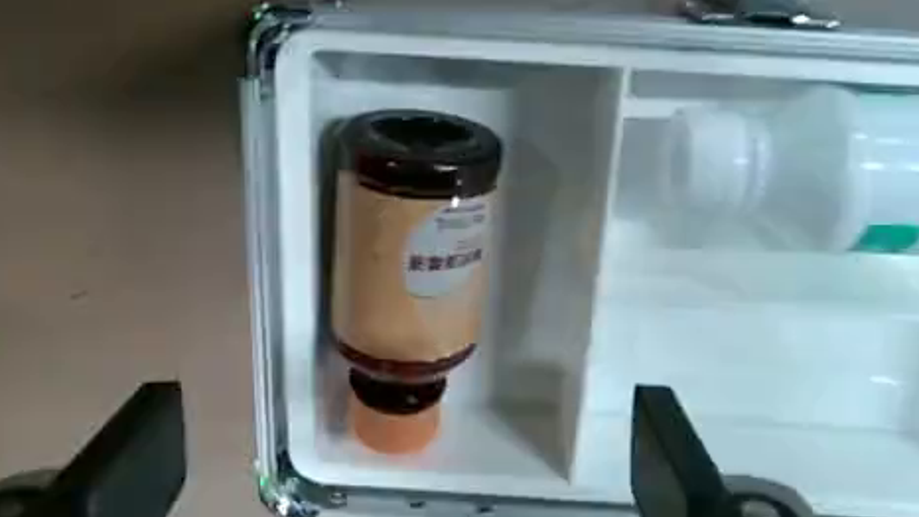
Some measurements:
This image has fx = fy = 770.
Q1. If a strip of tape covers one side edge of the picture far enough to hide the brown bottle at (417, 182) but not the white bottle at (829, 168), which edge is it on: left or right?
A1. Left.

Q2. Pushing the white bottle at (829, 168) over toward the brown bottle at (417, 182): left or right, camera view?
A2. Left.

